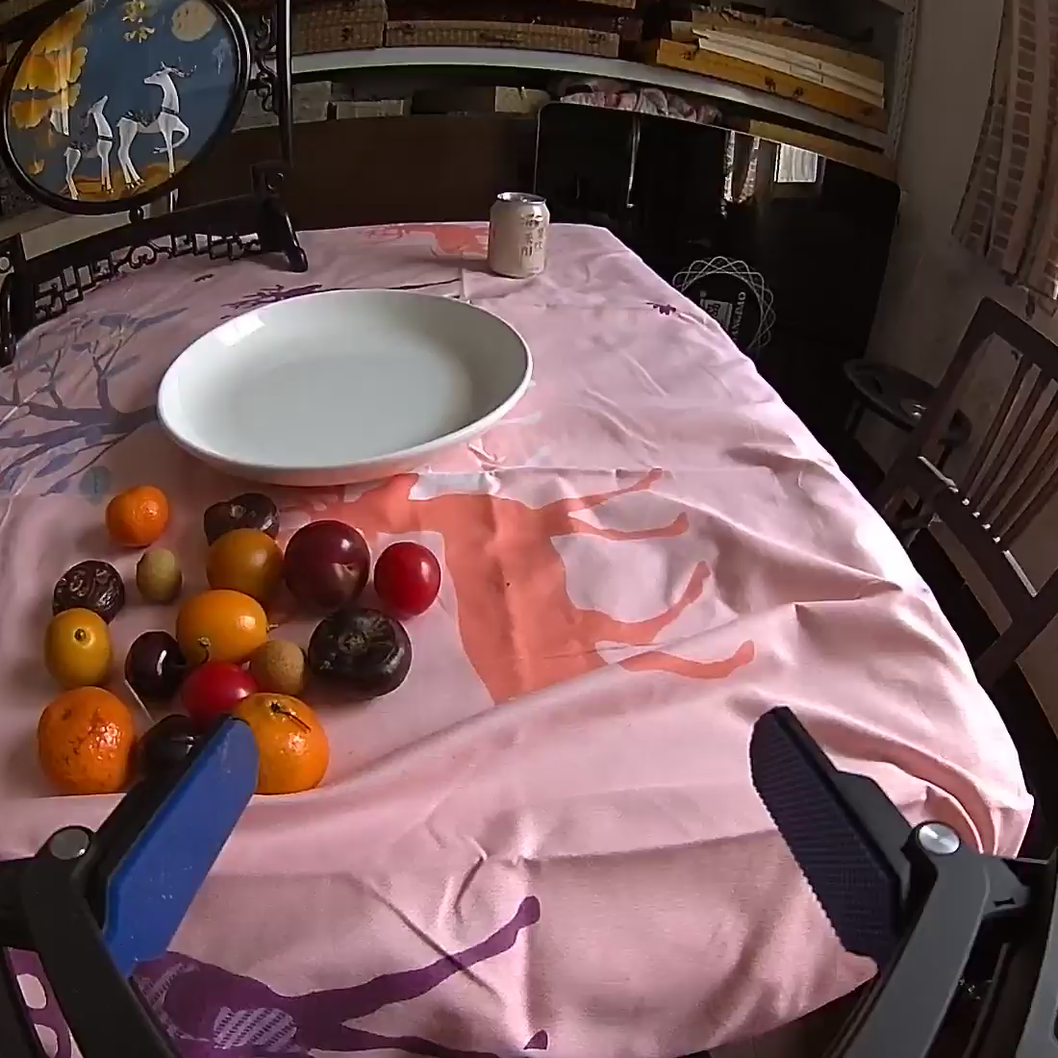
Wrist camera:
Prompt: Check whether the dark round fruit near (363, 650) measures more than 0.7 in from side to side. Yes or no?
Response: Yes

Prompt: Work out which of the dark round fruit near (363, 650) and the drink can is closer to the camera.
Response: dark round fruit

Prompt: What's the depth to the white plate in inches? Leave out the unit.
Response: 16

